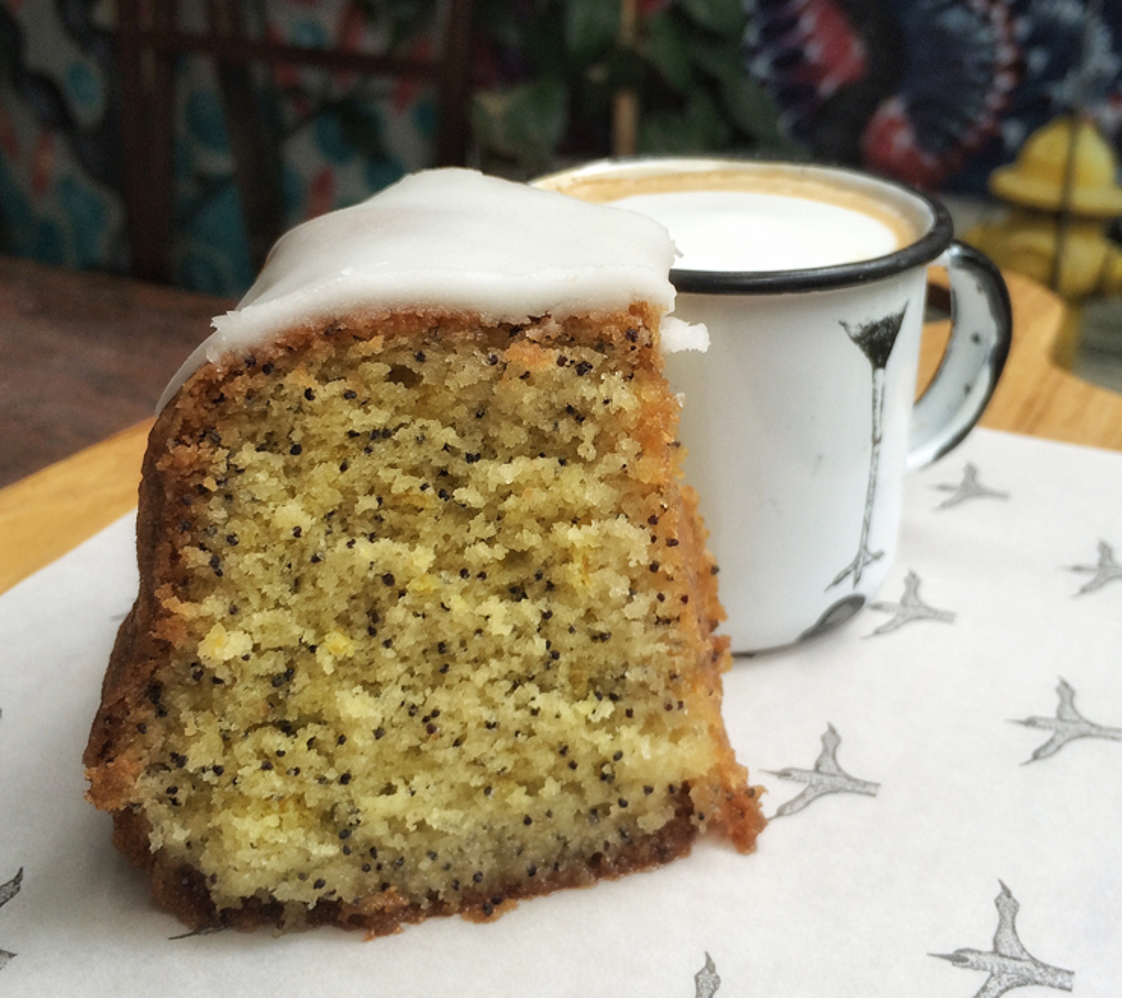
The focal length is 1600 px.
estimated depth of the spot at column 880, row 756 - 256 millimeters
z offset the mug handle at column 963, row 355 from the white enamel mug at column 814, row 395 - 45 millimeters
closer one (the lemon poppy seed cake, the spot at column 878, row 545) - the lemon poppy seed cake
the coffee with milk foam at column 757, row 217 camera distance - 276 millimeters
camera depth of the spot at column 990, row 345 - 298 millimeters
estimated depth of the spot at column 802, row 305 - 249 millimeters
